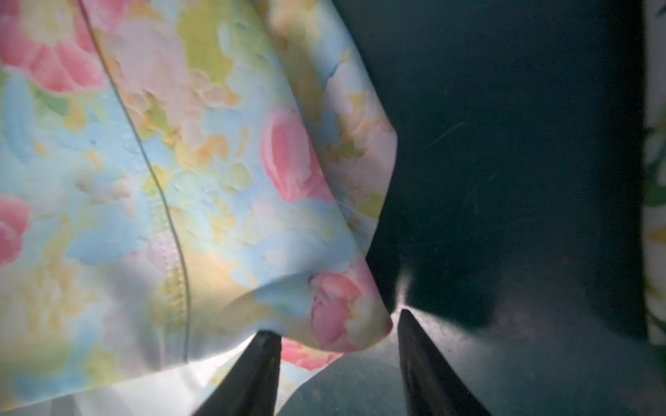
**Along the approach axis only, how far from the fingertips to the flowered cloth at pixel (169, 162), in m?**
0.027 metres

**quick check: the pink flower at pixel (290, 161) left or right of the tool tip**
left

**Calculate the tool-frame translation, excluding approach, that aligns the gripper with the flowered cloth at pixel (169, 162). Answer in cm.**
left by 6.5 centimetres, up by 5.6 centimetres

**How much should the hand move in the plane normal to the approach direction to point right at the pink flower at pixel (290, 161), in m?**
left by 0.015 metres, up by 0.058 metres

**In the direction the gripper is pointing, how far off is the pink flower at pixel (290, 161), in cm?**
2.2 centimetres

